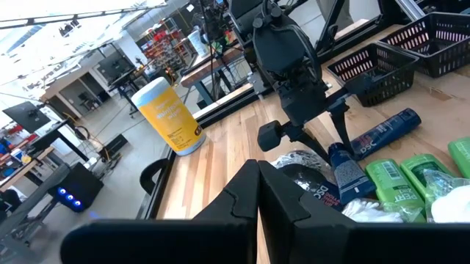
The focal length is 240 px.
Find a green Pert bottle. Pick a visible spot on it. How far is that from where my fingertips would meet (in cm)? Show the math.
Where the fingertips would meet: pixel (258, 175), depth ≈ 11.0 cm
Green Pert bottle: pixel (395, 191), depth ≈ 26.6 cm
Forward = object depth - fingertip depth = 26.6 - 11.0 = 15.6 cm
Right of the fingertips ≈ 16.9 cm
Down from the fingertips ≈ 4.5 cm
Total distance = sqrt(forward^2 + right^2 + down^2) = sqrt(15.6^2 + 16.9^2 + 4.5^2) = 23.4 cm
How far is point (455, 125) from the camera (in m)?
0.320
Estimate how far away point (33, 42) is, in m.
4.426
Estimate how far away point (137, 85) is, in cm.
565.9
